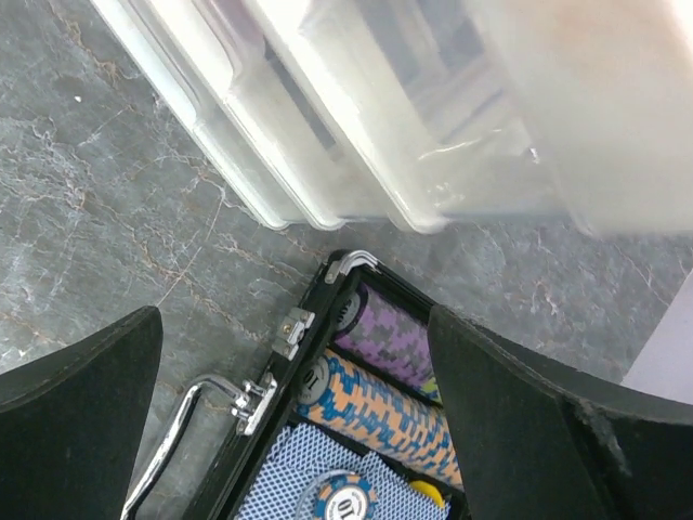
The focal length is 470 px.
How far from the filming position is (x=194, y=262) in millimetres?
254

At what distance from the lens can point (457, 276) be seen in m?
0.354

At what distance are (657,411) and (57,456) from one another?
0.321ft

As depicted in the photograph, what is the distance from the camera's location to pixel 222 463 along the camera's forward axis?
0.815ft

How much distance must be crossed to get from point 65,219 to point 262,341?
12.7 cm

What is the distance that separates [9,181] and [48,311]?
0.215 feet

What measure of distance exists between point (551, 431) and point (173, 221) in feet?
0.708

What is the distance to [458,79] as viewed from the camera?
108 mm

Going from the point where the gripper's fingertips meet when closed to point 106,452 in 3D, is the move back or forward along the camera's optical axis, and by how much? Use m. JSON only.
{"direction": "back", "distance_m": 0.048}

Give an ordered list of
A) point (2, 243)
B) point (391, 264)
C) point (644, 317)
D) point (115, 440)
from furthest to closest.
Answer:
point (644, 317) → point (391, 264) → point (2, 243) → point (115, 440)

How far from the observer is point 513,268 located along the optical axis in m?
0.383

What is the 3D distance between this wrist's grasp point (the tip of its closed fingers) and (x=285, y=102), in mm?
93

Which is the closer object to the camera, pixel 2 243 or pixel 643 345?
pixel 2 243

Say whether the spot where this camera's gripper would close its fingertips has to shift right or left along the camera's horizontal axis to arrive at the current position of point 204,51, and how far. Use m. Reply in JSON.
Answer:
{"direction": "left", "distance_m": 0.040}

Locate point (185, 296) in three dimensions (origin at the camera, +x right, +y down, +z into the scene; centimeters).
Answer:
(-9.0, 2.0, 25.3)

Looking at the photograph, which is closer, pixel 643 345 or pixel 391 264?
pixel 391 264

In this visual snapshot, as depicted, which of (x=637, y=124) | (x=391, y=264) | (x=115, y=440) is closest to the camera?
(x=637, y=124)

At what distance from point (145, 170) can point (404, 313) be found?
0.546 feet

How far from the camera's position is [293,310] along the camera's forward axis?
0.270m

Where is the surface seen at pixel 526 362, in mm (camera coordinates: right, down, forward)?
(36, 21, 99)

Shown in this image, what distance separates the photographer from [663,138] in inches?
3.05

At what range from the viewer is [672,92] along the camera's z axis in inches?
2.83

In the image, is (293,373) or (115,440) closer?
(115,440)

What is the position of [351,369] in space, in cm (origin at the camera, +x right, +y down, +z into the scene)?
(0.2, 6.2, 26.4)

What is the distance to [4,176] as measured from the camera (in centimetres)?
20.6

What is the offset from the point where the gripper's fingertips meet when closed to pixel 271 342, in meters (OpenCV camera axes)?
(-0.029, 0.033, 0.133)

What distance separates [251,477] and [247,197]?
0.495 feet
